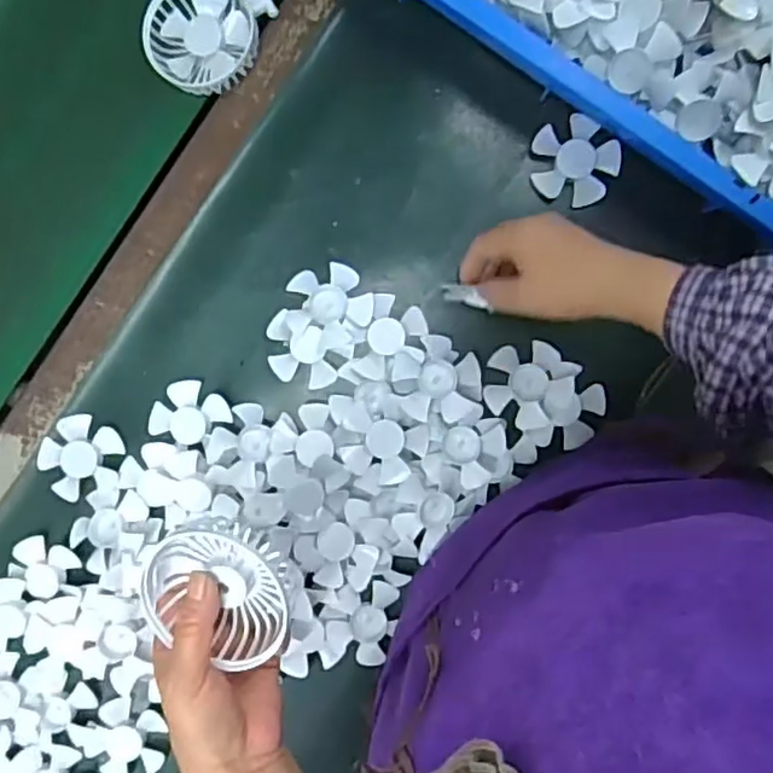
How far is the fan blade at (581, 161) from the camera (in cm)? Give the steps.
Endpoints: (576, 113), (576, 209)
Actual size ≈ 8.0 cm
Apparent size = 209 − 113 = 96 px
Focal length ≈ 730 px
Distance from the camera = focal length × actual size / apparent size = 730 × 8.0 / 96 = 60.8 cm
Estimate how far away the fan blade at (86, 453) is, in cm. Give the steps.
Endpoints: (53, 492), (116, 430)
Actual size ≈ 7.7 cm
Apparent size = √((116 − 53)² + (492 − 430)²) = 88 px
Distance from the camera = focal length × actual size / apparent size = 730 × 7.7 / 88 = 63.9 cm
